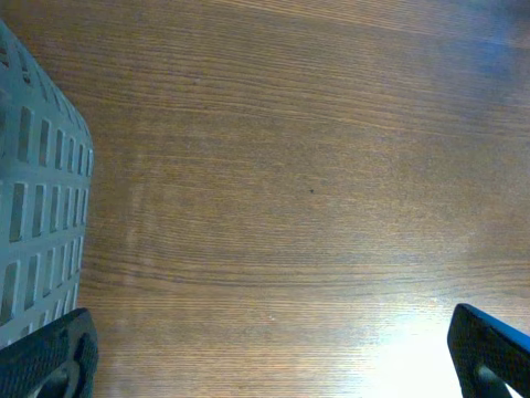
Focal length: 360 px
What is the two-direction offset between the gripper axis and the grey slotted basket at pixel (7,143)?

You'd move 0.111 metres left and 0.028 metres up.

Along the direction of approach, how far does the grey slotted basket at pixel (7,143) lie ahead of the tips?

That'd be 0.073 metres.

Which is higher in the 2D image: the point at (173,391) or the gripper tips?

In the 2D image, the gripper tips appear higher than the point at (173,391).

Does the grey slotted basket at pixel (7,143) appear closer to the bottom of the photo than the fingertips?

No.

